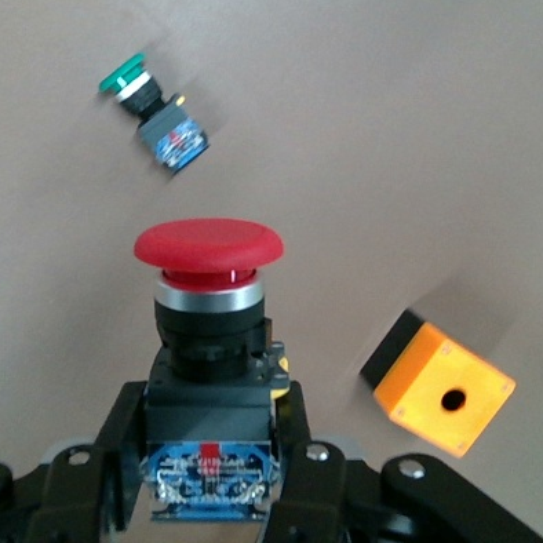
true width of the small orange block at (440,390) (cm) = 8.5
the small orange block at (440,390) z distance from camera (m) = 0.399
